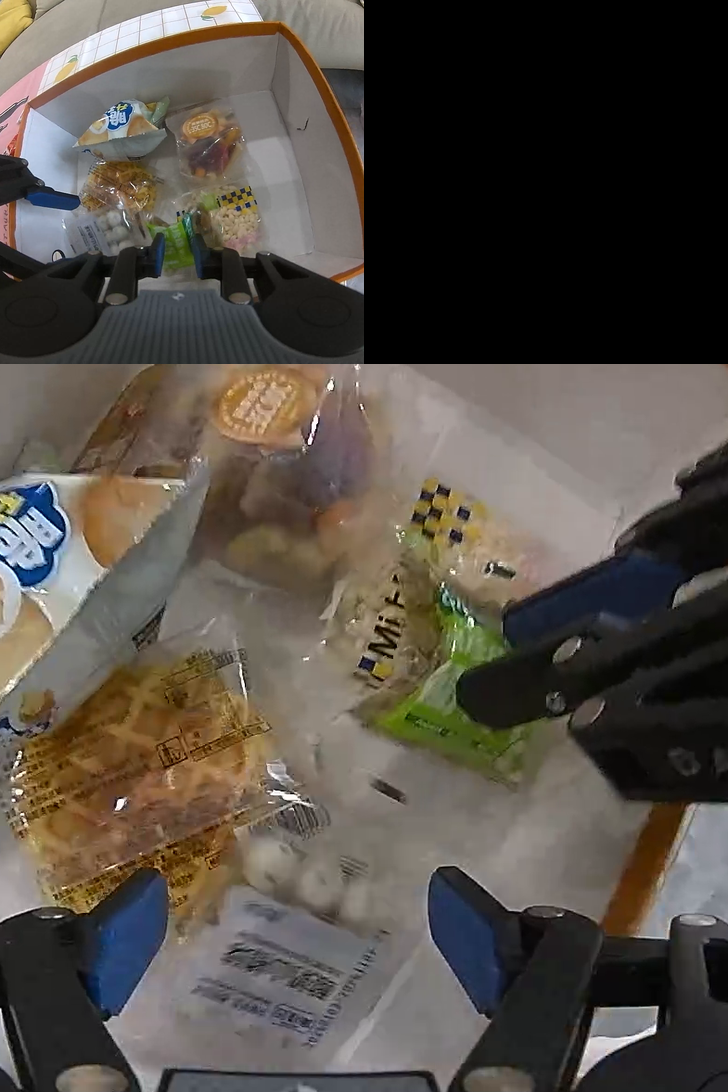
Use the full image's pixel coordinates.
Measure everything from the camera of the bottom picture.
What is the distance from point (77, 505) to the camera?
16.4cm

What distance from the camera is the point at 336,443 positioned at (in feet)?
0.644

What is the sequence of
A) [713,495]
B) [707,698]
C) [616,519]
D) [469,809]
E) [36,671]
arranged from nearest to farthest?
[707,698], [713,495], [36,671], [469,809], [616,519]

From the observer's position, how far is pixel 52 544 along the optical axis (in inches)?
6.27

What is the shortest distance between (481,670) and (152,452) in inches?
4.72

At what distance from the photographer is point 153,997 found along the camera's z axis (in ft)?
0.687

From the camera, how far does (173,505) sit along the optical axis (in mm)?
173

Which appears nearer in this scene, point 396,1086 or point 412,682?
point 396,1086

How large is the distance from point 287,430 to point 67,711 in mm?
103

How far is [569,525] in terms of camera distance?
0.279m

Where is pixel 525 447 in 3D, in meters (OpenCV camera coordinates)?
(0.073, -0.122, 0.281)

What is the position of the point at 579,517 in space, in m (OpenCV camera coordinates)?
(0.095, -0.090, 0.281)

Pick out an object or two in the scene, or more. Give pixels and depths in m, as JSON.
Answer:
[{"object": "waffle pack", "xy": [146, 767], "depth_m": 0.196}]

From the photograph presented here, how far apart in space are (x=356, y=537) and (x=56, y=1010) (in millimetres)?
179

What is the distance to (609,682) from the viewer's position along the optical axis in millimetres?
117

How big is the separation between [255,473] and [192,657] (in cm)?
6.0

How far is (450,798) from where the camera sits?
24.6cm

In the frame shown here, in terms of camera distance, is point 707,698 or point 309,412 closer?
point 707,698
